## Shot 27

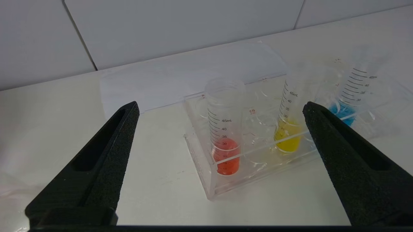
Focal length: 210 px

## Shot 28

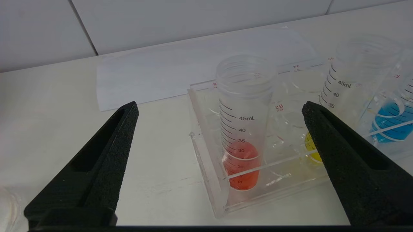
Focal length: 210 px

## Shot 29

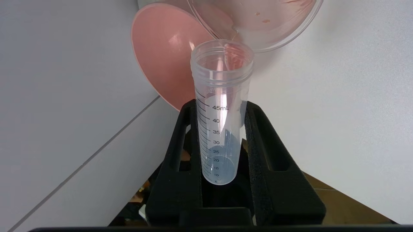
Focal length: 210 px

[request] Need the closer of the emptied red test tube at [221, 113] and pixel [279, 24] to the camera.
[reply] The emptied red test tube at [221, 113].
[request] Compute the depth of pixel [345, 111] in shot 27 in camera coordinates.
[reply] About 8.8 inches.
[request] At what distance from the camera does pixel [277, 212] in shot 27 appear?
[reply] About 8.6 inches.
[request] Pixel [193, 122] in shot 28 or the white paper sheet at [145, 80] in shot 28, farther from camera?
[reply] The white paper sheet at [145, 80] in shot 28.
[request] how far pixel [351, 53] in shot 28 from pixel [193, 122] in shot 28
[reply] About 6.2 inches.
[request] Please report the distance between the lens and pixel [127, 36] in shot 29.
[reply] About 12.7 inches.
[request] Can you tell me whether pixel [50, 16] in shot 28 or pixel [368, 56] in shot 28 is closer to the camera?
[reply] Pixel [368, 56] in shot 28.
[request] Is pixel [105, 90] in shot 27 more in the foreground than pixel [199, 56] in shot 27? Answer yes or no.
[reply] Yes.
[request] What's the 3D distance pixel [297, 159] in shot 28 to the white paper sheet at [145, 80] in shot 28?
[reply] About 8.0 inches.
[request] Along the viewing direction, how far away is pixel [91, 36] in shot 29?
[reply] About 10.8 inches.
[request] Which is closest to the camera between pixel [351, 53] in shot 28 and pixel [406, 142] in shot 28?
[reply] Pixel [351, 53] in shot 28.
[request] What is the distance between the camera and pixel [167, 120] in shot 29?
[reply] About 23.1 inches.
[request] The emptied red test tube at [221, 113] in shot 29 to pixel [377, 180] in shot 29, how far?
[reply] About 11.5 inches.
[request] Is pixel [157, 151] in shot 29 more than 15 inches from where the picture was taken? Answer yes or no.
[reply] Yes.
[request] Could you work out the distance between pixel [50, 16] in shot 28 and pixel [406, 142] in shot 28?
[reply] About 17.1 inches.
